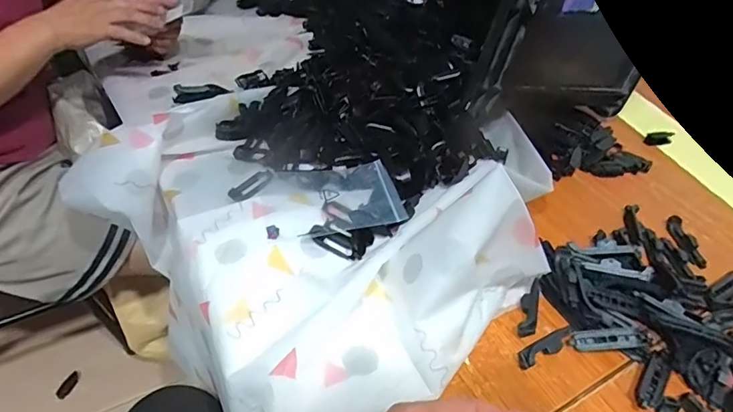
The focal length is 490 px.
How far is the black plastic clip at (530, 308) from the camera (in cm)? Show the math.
Endpoints: (535, 279), (528, 336)
Actual size: about 5.8 cm
Apparent size = sqrt((535 - 528)^2 + (336 - 279)^2) = 57 px
Depth = focal length * actual size / apparent size = 490 * 5.8 / 57 = 49.9 cm
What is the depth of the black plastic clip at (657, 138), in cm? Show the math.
Endpoints: (644, 137), (674, 135)
Actual size: about 4.8 cm
Apparent size = sqrt((674 - 644)^2 + (137 - 135)^2) = 30 px
Depth = focal length * actual size / apparent size = 490 * 4.8 / 30 = 78.4 cm
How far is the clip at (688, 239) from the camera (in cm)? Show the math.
Endpoints: (668, 217), (705, 267)
Actual size: about 7.6 cm
Apparent size = sqrt((705 - 668)^2 + (267 - 217)^2) = 62 px
Depth = focal length * actual size / apparent size = 490 * 7.6 / 62 = 60.1 cm
